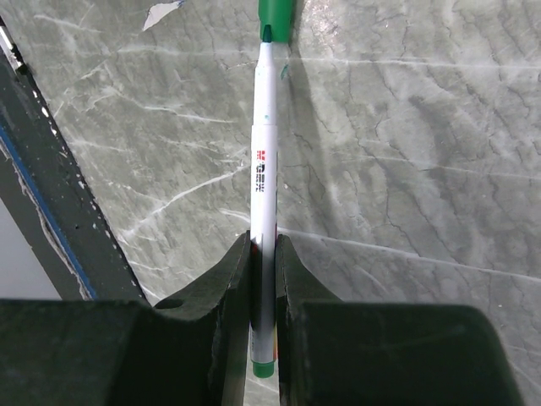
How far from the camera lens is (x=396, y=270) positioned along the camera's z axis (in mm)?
148

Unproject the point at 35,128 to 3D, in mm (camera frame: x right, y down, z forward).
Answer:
(-167, -50, 227)

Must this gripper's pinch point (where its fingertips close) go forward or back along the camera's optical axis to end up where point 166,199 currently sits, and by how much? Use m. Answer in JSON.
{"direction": "forward", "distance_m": 0.048}

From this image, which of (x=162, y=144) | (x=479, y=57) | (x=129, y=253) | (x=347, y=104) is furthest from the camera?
(x=129, y=253)

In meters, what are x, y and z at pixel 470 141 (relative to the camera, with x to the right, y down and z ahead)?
(0.068, -0.021, 0.116)

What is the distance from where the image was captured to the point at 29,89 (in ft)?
0.70

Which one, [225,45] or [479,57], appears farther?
[225,45]

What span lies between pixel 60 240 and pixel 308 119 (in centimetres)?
23.5

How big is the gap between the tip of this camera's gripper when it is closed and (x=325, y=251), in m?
0.03

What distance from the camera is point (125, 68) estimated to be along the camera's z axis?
17.3 centimetres

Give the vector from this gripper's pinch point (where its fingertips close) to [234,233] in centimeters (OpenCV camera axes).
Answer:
(-1.8, -0.1, 3.4)

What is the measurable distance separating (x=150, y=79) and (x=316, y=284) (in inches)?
5.42

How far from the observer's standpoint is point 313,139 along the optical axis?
5.58 inches

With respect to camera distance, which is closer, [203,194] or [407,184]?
[407,184]

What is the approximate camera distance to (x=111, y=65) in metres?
0.18

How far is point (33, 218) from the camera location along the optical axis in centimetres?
27.0

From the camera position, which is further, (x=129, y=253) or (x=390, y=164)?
(x=129, y=253)

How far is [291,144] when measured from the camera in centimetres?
14.7

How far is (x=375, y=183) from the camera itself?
0.450 ft

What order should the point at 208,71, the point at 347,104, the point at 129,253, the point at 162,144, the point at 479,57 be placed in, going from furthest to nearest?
1. the point at 129,253
2. the point at 162,144
3. the point at 208,71
4. the point at 347,104
5. the point at 479,57

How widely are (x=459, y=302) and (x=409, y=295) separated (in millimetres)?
20

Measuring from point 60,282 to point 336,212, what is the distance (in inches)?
10.67

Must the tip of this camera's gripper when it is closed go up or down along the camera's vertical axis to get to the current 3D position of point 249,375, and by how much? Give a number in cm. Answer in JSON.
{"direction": "down", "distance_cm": 10.2}

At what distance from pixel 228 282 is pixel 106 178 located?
161mm

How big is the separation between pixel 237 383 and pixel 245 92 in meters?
0.11

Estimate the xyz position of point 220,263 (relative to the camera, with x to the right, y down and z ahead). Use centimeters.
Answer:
(-1.8, 2.0, 10.8)

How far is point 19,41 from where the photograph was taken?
20.2 cm
